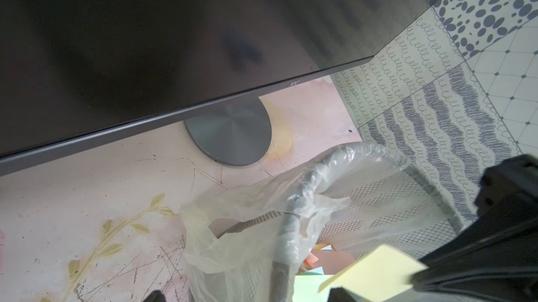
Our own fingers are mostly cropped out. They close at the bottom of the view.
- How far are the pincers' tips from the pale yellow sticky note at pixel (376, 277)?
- 5.2 inches.
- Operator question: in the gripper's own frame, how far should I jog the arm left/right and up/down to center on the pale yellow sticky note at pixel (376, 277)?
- 4.1 inches to the right and 2.2 inches down.
